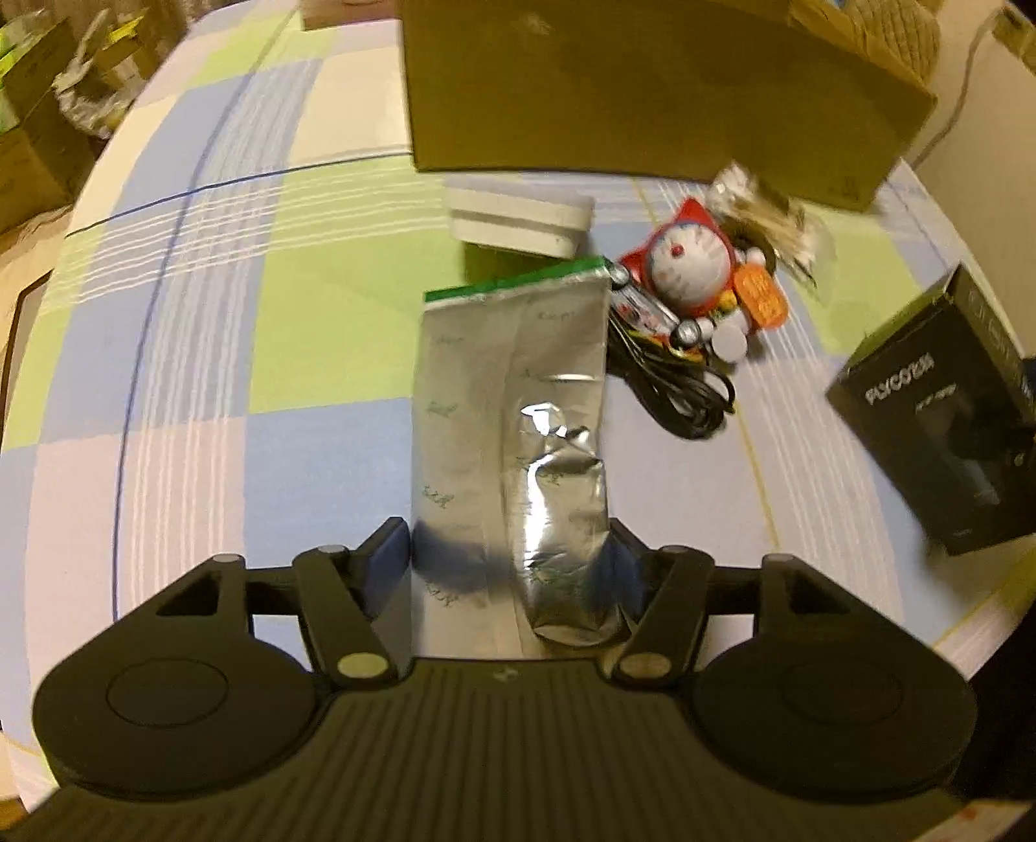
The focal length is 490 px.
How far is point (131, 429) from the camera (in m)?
0.18
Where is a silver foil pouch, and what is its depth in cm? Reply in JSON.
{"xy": [516, 568], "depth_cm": 12.6}
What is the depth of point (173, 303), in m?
0.21
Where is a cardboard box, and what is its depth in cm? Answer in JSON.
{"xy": [919, 399], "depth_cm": 15.9}
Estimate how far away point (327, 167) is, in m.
0.26
